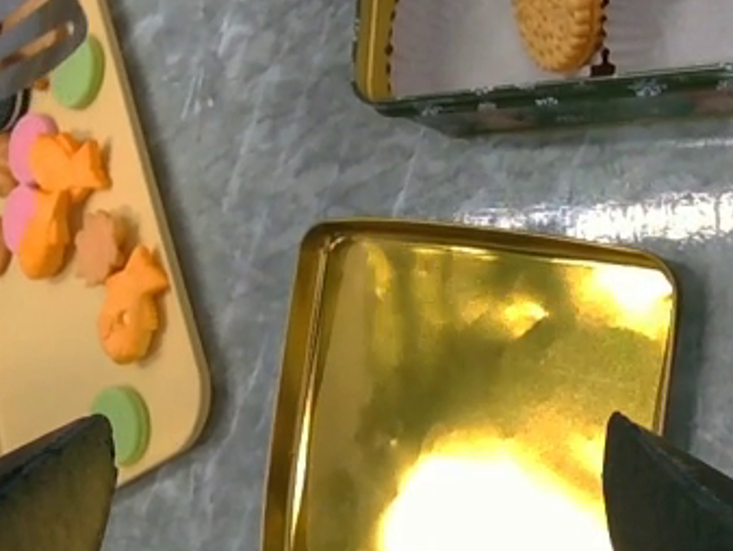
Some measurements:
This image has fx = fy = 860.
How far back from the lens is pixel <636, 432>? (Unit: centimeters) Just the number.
13
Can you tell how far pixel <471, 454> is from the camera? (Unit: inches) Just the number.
13
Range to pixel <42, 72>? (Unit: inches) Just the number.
13
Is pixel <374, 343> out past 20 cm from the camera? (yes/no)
Yes
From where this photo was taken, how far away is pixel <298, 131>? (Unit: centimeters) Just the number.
42
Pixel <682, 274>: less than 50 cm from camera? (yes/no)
Yes
